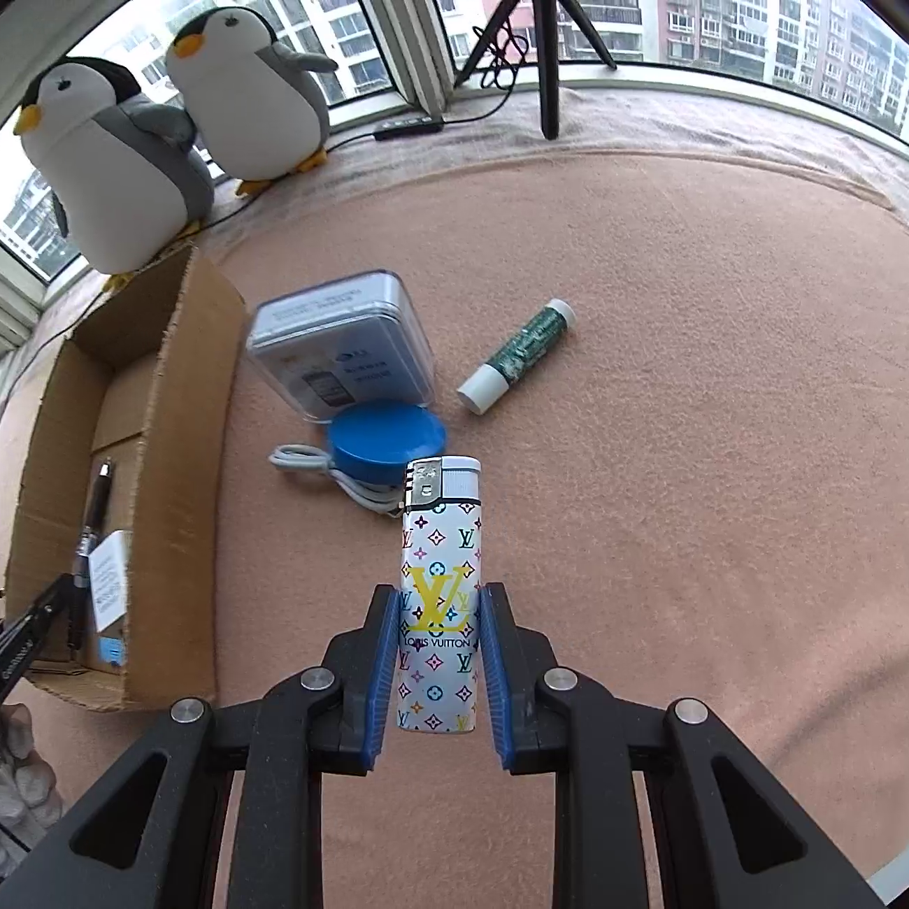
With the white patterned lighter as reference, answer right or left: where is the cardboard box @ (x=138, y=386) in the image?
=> Left.
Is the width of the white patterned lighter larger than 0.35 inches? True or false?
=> True.
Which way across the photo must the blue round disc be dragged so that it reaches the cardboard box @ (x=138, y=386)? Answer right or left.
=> Left.
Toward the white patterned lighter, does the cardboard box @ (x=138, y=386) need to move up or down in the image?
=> Down.
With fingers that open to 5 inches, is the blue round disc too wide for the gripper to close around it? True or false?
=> False.
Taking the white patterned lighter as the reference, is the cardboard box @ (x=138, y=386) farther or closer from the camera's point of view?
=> Farther.
